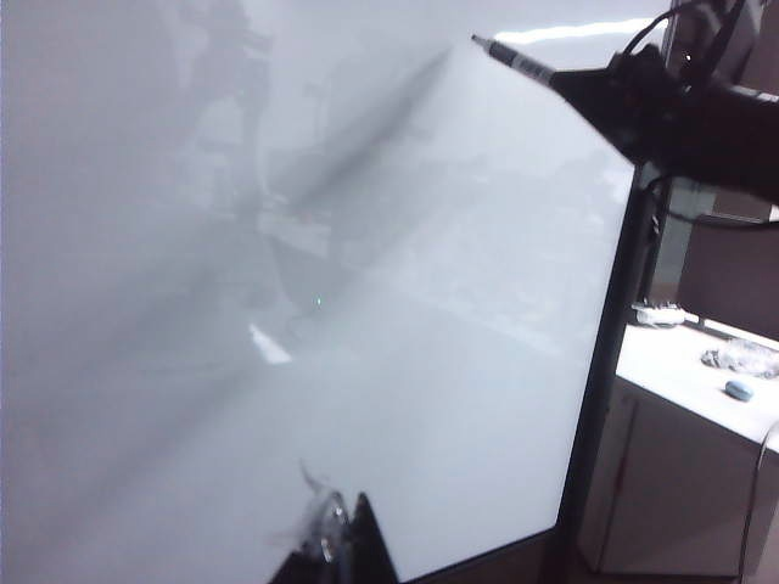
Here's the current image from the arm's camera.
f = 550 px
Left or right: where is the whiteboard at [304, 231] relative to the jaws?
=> left
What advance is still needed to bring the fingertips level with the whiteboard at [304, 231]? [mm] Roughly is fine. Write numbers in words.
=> three hundred fifty millimetres
